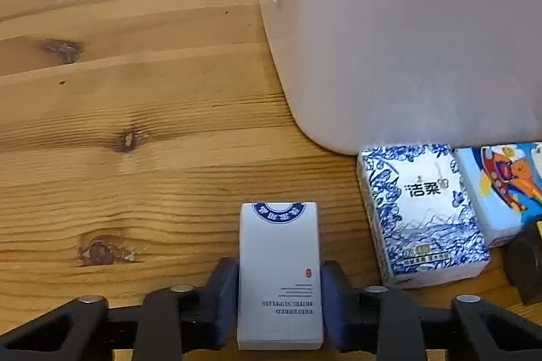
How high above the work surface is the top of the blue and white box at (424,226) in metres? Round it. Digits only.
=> 0.02
